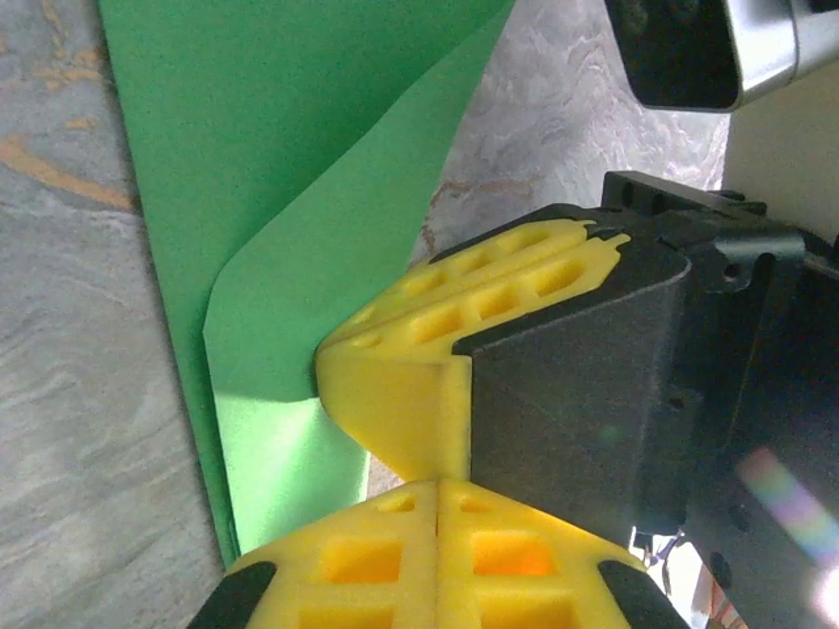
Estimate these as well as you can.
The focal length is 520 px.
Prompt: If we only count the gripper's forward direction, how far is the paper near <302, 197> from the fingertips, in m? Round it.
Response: Roughly 0.03 m ahead of the tips.

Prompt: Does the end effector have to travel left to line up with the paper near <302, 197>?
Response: Yes

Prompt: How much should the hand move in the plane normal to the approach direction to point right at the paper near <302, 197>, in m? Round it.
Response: It's 0.03 m left and 0.05 m up.

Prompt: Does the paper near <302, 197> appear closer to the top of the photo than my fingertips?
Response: Yes.

